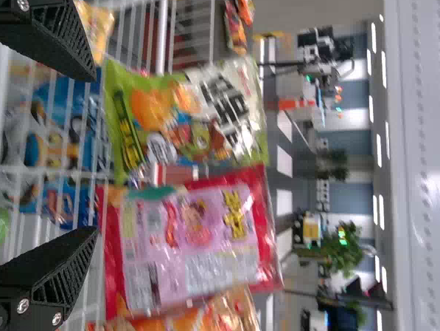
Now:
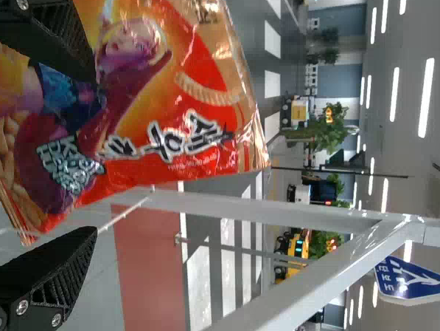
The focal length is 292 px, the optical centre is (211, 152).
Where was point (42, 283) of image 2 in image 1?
on the gripper
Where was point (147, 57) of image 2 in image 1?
out of view
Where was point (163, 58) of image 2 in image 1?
out of view
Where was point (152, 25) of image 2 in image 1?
out of view
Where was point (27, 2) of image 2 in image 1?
on the gripper
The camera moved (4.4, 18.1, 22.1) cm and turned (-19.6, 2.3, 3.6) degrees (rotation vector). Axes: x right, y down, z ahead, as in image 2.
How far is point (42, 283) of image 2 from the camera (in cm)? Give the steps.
Match in image 1: it moves with the camera, so can't triangulate
Depth by eye: about 10.0 cm
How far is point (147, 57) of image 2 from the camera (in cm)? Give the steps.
Match in image 1: out of view, so can't triangulate
Depth by eye: about 18.9 cm
